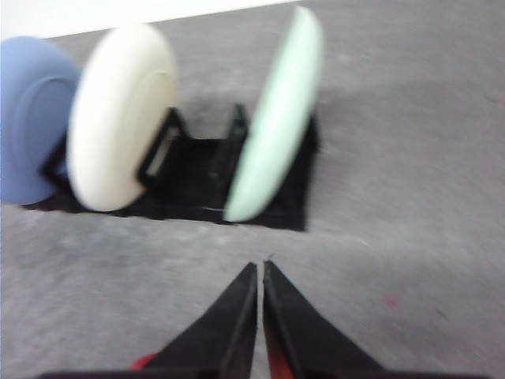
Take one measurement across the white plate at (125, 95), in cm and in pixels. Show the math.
Physical span ≈ 18.0 cm
Edges: (87, 207), (149, 27)
Span in pixels = √((149 - 87)² + (207 - 27)²) = 190 px
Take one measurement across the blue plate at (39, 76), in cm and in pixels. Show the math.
Physical span ≈ 18.3 cm
Edges: (39, 39), (39, 200)
Span in pixels = 200 - 39 = 161 px
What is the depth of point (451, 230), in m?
0.322
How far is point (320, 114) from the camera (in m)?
0.458
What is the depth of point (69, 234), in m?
0.445
